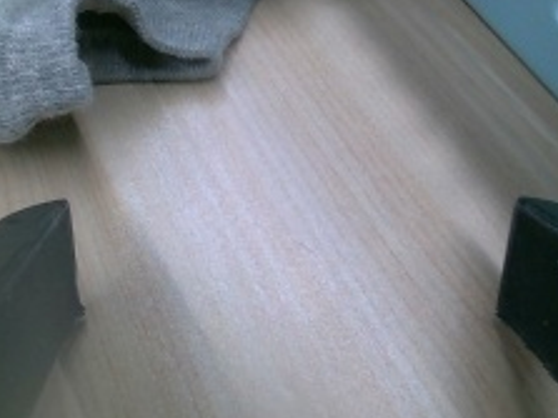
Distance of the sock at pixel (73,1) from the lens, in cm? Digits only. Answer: 9.9
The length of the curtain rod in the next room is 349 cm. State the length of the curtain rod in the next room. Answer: The curtain rod in the next room is 349 cm long.
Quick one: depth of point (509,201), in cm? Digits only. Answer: 11.6
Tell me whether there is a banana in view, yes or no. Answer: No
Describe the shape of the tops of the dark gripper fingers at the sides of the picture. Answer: Curved, rounded tops
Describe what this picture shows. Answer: A grey knitted fabric item lies on a light wood-grain surface, with two dark gripper fingers at the sides and a bit of a blue object in the top right corner.
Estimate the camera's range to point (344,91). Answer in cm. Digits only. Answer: 12.7
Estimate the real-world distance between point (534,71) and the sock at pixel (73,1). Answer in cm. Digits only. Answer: 10.2
